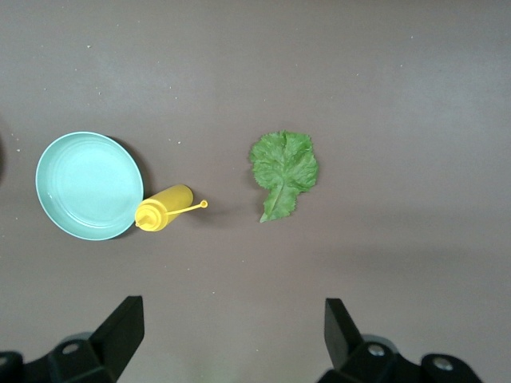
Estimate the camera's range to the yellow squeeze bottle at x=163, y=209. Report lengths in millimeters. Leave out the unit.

435

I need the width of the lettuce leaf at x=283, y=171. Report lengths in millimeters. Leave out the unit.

110

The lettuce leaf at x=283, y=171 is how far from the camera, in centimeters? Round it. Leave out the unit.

54

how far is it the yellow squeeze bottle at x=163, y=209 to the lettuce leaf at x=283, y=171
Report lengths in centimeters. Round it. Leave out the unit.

21

